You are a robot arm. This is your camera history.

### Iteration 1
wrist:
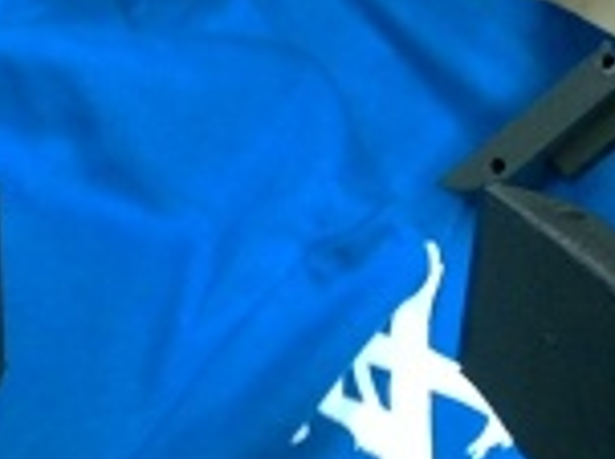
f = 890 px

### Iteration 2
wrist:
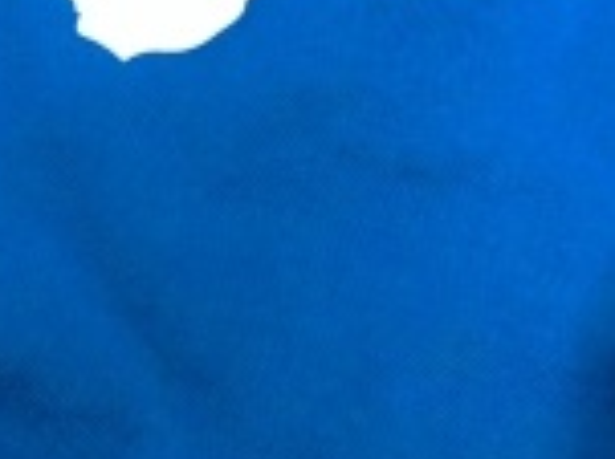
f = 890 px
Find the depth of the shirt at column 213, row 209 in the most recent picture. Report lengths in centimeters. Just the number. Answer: 10.4
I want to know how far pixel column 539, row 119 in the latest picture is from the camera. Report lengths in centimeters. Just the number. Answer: 11.7
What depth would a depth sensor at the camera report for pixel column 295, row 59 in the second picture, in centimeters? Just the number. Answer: 11.5
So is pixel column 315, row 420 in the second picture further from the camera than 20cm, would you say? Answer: No.
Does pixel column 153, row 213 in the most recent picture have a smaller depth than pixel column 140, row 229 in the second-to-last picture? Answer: Yes.
